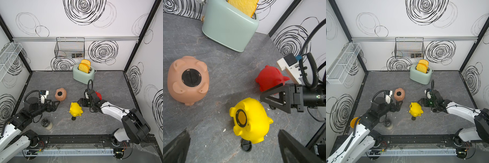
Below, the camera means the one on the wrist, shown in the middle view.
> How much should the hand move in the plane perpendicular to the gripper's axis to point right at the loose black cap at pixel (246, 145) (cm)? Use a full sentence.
For the TCP to aim directly at the loose black cap at pixel (246, 145), the required in-plane correction is 4.2 cm to the right and 21.7 cm down.
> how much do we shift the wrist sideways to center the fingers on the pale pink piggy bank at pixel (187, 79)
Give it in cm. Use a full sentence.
I need to move sideways to line up with the pale pink piggy bank at pixel (187, 79), and the move is 10.8 cm to the left.
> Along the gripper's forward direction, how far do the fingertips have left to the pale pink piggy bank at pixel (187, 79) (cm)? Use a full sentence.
The approach depth from the fingertips to the pale pink piggy bank at pixel (187, 79) is about 13.5 cm.
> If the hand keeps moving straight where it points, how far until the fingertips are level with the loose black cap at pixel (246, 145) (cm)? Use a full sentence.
The approach-axis offset between the TCP and the loose black cap at pixel (246, 145) is 11.4 cm.
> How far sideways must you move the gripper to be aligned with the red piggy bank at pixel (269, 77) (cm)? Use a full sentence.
Centering the tool tip on the red piggy bank at pixel (269, 77) calls for a sideways translation of 15.0 cm to the right.
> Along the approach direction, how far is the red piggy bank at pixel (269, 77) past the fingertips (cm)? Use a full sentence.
Along where the gripper points, the separation between its tips and the red piggy bank at pixel (269, 77) is 28.6 cm.
